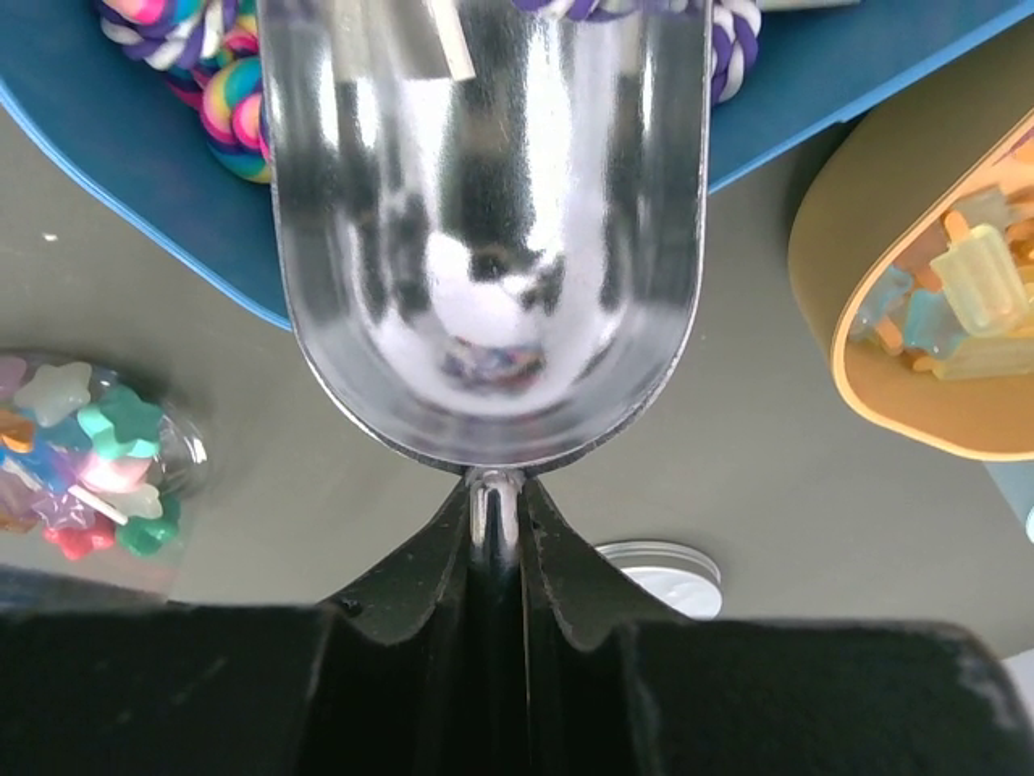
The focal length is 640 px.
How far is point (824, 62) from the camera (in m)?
0.11
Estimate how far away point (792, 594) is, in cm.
30.8
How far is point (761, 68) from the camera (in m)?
0.12
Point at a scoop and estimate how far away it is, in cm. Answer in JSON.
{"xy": [490, 170], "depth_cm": 9.7}
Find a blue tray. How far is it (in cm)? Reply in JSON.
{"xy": [91, 105], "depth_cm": 10.4}
